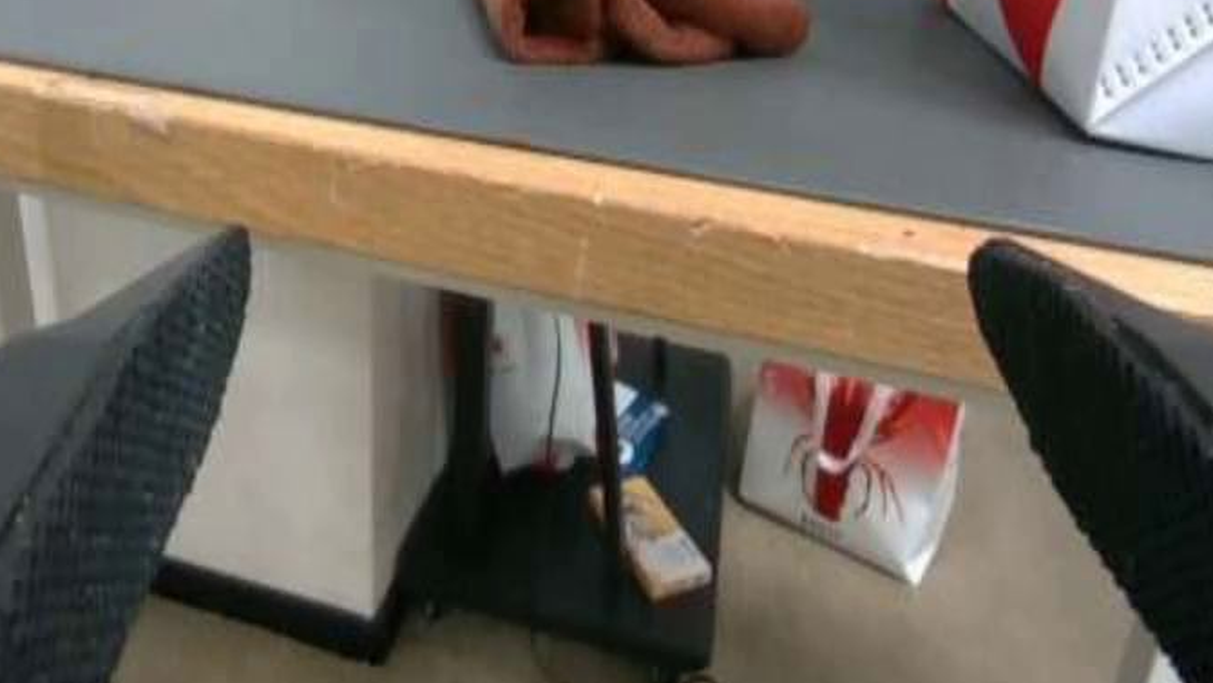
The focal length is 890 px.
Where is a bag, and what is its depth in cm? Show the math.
Pixel: (853, 459)
Opposite edges: (747, 446), (952, 497)
Size in pixels = sqrt((952 - 747)^2 + (497 - 446)^2) = 211 px
Real size ≈ 30.3 cm
Distance from the camera = focal length * real size / size in pixels = 890 * 30.3 / 211 = 127.8 cm
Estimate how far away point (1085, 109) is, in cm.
31.0
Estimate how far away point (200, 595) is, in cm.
114.3
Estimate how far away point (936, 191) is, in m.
0.247
